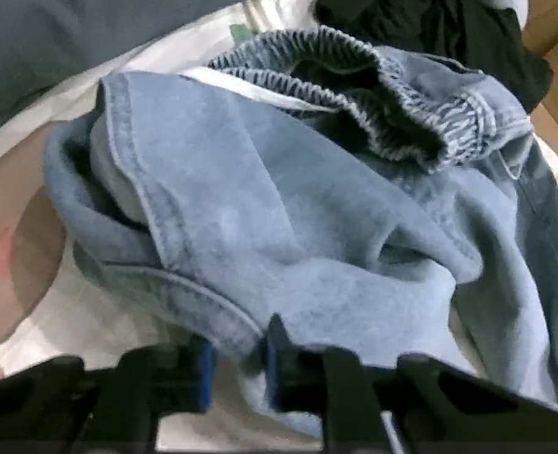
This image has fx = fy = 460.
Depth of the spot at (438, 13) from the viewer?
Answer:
About 0.416 meters
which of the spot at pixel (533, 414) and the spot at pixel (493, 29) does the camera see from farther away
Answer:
The spot at pixel (493, 29)
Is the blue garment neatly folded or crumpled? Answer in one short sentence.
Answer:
It is crumpled in a loose heap.
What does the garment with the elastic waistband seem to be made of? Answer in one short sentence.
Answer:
It seems to be made of denim or a similar woven fabric.
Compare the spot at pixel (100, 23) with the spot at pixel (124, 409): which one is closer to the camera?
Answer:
The spot at pixel (124, 409)
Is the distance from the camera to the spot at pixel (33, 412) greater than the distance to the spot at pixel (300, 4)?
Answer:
No
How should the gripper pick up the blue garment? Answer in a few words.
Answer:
Pinch a raised fold and lift slowly.
